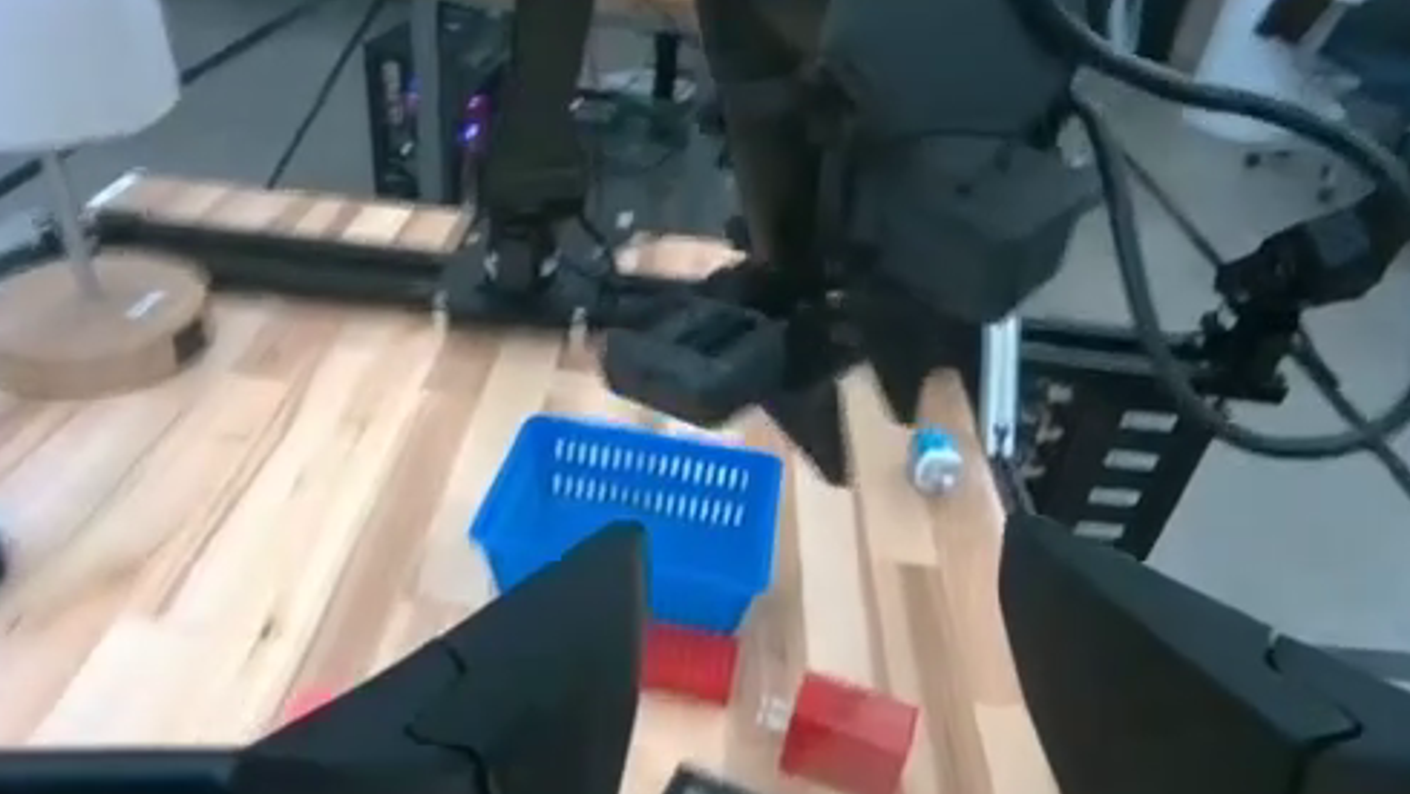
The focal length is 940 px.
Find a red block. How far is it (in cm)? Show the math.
Pixel: (850, 732)
Opposite edges: (789, 721), (904, 755)
Apparent size = √((904 - 789)² + (755 - 721)²) = 120 px
Physical size ≈ 5.4 cm
Distance from the camera = focal length × physical size / apparent size = 940 × 5.4 / 120 = 42.3 cm
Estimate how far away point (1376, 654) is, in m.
1.776
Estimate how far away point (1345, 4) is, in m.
3.810
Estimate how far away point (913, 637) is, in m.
0.532
